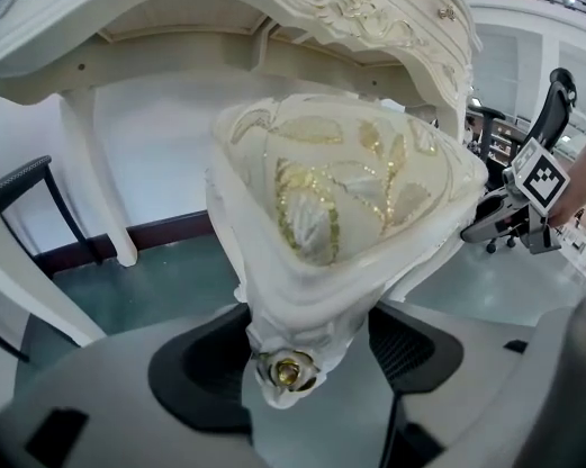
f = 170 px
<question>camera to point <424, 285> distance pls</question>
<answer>19.1 inches</answer>
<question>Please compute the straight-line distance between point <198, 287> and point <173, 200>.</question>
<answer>11.5 inches</answer>
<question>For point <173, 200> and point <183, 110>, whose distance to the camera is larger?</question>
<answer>point <173, 200></answer>
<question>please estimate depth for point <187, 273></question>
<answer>18.7 inches</answer>
